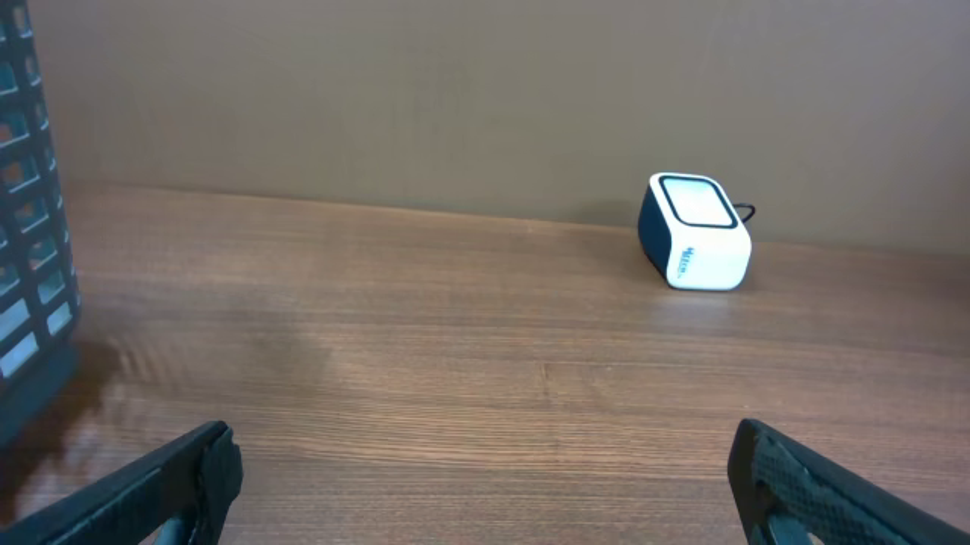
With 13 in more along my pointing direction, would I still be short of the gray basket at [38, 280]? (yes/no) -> No.
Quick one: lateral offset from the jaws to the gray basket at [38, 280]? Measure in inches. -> left by 10.0
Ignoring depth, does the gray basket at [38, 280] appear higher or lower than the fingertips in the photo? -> Higher.
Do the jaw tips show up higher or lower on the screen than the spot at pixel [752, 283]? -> Lower.
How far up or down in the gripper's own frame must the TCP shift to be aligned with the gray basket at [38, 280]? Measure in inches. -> down by 2.1
